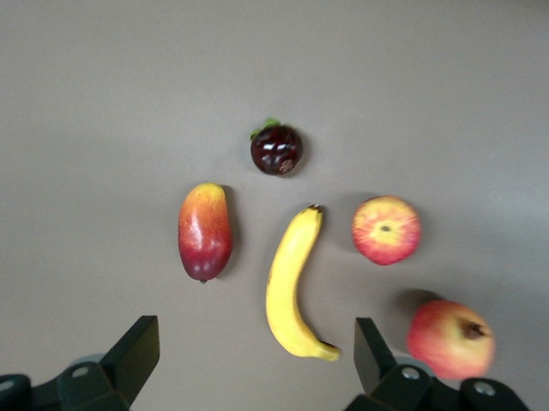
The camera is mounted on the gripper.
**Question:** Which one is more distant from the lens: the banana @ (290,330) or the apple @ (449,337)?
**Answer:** the banana

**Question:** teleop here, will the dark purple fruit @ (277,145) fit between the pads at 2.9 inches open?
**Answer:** yes

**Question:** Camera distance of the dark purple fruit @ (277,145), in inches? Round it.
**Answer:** 15 inches

